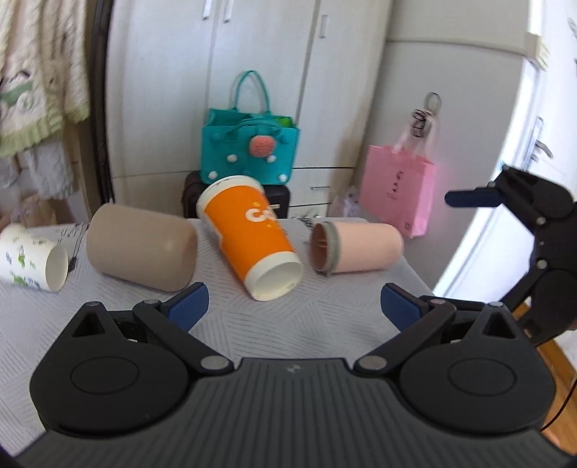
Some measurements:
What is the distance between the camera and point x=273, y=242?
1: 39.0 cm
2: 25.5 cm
2: 25.5 cm

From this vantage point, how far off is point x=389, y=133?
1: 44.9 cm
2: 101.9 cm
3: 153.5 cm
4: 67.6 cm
2: 101.9 cm

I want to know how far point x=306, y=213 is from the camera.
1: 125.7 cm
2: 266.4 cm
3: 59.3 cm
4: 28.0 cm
1: 125.7 cm

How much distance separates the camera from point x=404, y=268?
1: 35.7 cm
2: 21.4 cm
1: 35.7 cm

